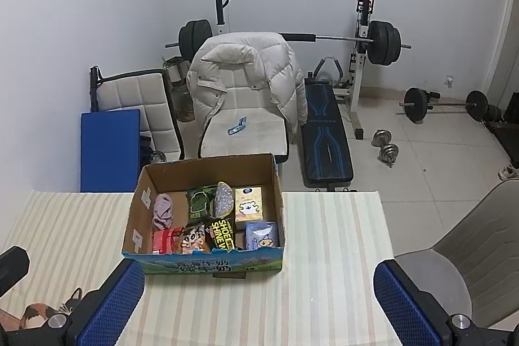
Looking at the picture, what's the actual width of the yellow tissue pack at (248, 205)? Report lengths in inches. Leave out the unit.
2.4
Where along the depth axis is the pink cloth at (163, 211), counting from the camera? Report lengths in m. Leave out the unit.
0.628
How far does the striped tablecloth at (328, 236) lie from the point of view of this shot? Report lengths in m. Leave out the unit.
0.618
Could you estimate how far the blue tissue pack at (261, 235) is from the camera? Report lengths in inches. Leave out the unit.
23.1
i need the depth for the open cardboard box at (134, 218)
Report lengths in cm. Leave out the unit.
57.8
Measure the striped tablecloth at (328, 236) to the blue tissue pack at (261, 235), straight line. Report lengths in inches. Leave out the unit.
6.3
